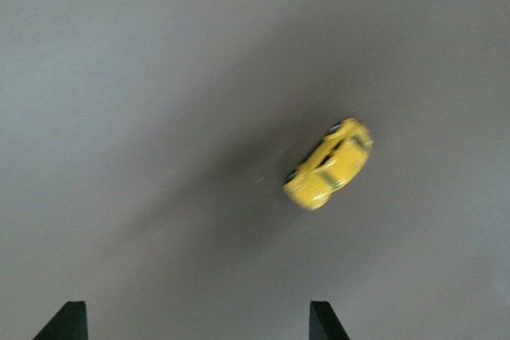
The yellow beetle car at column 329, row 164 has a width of five centimetres.
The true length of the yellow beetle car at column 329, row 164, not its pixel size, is eleven centimetres.
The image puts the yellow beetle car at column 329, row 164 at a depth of thirty-nine centimetres.
